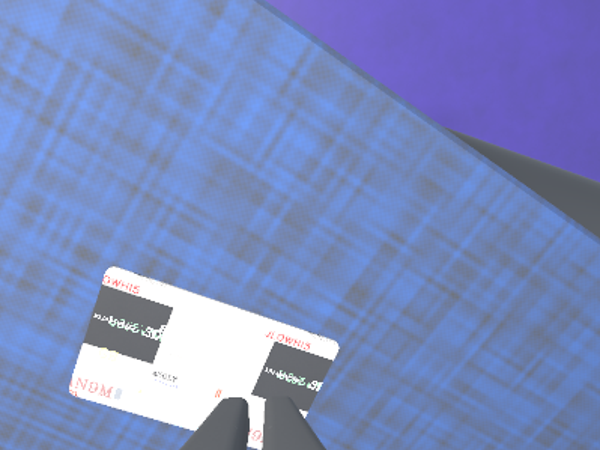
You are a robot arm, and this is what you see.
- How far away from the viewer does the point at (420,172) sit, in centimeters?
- ~16.8 cm.
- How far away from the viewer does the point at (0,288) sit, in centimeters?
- ~17.0 cm.
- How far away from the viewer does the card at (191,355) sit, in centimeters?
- ~18.2 cm.
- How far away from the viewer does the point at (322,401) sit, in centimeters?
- ~19.2 cm.
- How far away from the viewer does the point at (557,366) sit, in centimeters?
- ~19.5 cm.
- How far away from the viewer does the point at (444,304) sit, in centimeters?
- ~18.4 cm.
